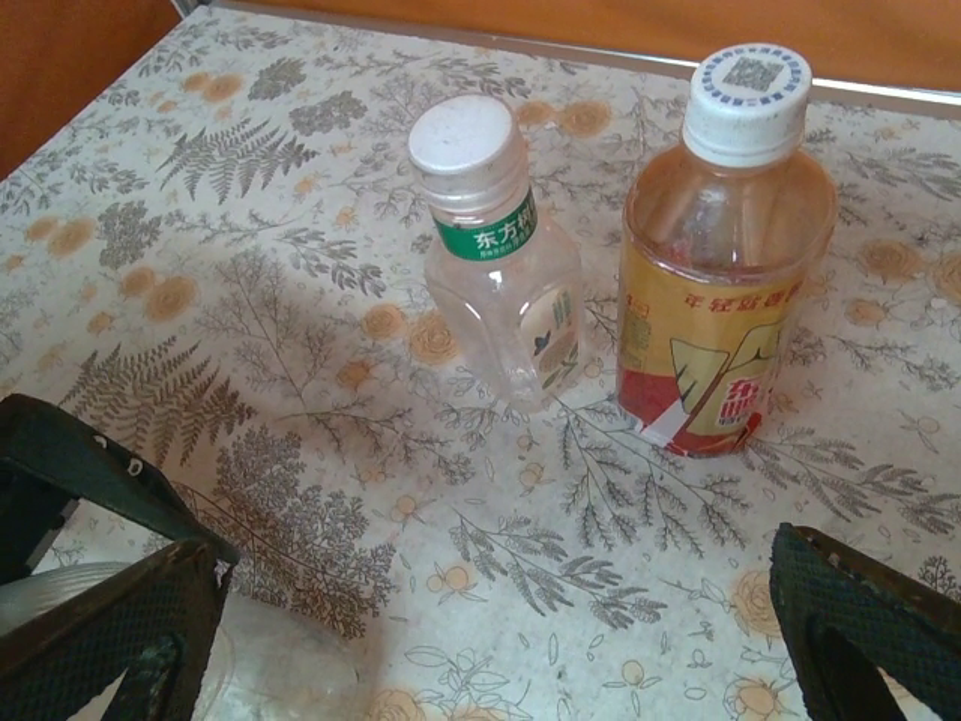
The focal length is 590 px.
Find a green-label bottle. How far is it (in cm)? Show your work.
Position in the image: (502, 286)
Edge pixels: (426, 286), (558, 224)
Size in pixels = √((558 − 426)² + (286 − 224)²) = 146 px
Physical size ≈ 6.3 cm
Distance = focal length × physical size ÷ size in pixels = 590 × 6.3 ÷ 146 = 25.5 cm
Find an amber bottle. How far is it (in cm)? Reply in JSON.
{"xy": [724, 286], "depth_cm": 17.4}
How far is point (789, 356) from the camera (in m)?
0.30
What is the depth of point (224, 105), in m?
0.54
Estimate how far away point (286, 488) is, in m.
0.33
